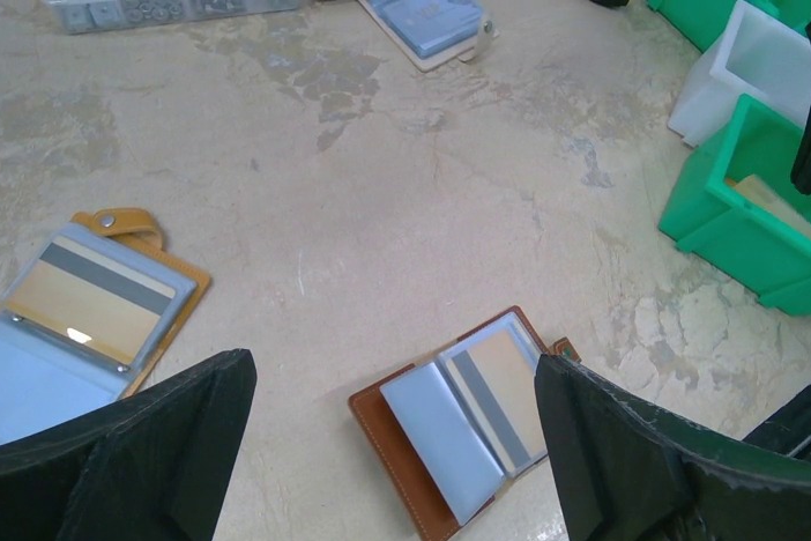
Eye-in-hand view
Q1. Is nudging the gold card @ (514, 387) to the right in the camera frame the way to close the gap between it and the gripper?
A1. no

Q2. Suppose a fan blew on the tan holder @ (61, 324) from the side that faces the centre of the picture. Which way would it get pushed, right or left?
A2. left

